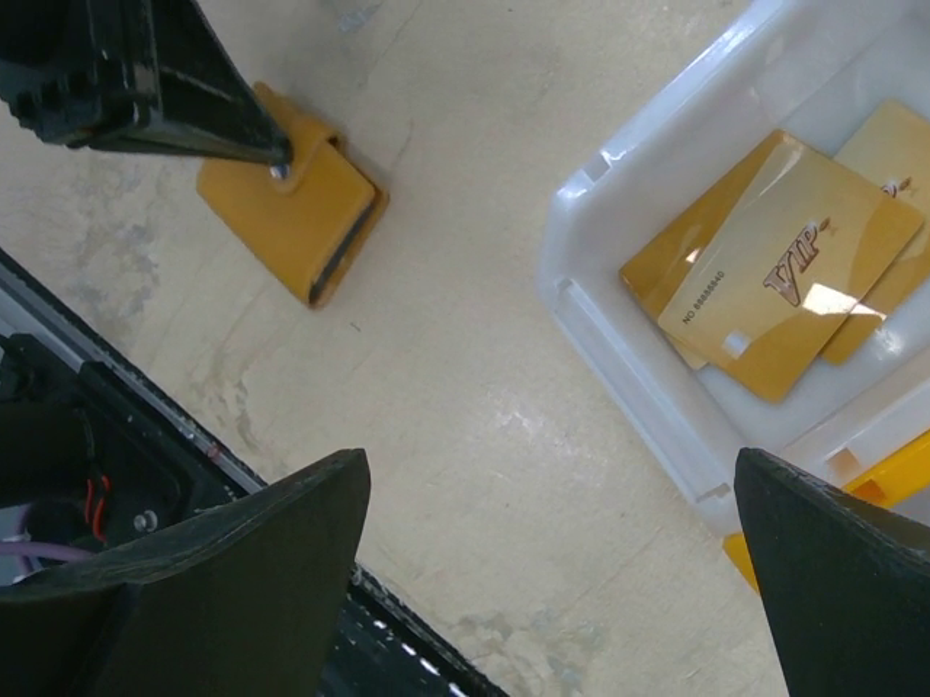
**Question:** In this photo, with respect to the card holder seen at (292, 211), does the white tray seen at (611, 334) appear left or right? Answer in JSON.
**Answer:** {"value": "right"}

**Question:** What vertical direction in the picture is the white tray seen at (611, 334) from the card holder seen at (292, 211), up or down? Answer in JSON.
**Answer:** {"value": "down"}

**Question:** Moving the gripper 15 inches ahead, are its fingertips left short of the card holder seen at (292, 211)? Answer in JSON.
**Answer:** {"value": false}

